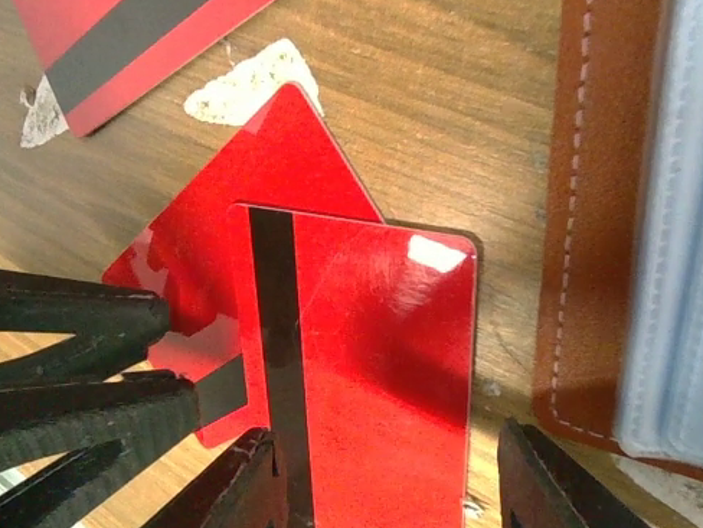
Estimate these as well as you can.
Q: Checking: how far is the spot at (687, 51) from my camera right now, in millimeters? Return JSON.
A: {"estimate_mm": 60}
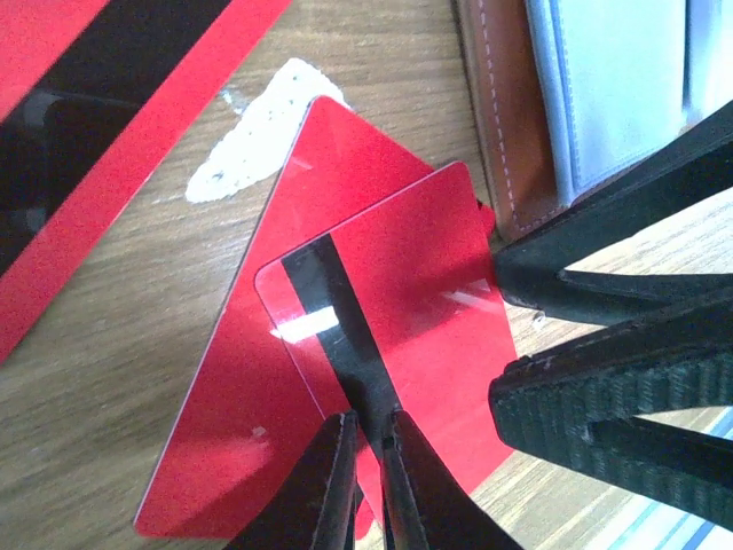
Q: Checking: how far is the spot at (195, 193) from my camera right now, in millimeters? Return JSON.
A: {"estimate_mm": 73}
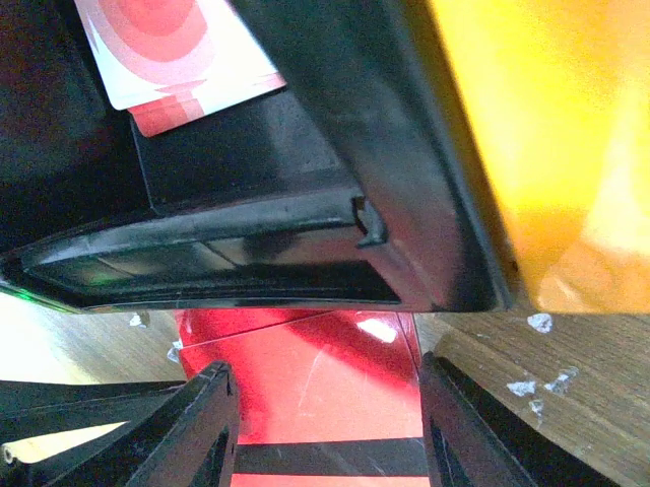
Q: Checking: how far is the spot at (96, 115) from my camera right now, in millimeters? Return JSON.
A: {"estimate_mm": 119}
